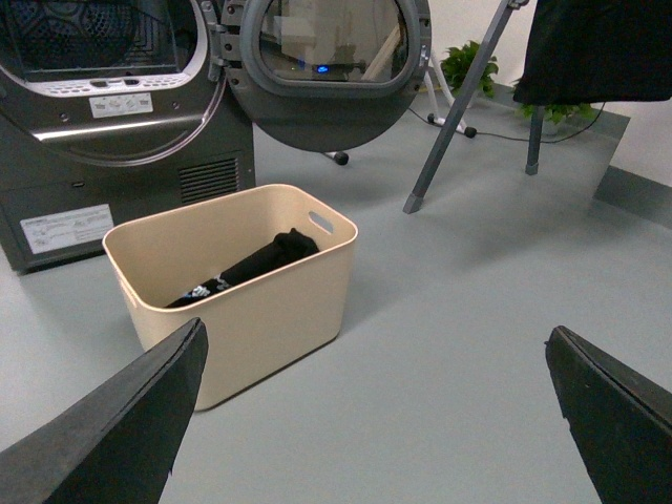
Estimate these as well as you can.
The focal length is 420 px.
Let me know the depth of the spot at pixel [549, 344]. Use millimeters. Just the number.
100

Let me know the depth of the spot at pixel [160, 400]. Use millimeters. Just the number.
79

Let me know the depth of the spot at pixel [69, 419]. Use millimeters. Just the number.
66

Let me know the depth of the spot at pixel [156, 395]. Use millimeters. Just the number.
77

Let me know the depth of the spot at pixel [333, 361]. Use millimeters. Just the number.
783

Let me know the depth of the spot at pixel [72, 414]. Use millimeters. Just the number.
67

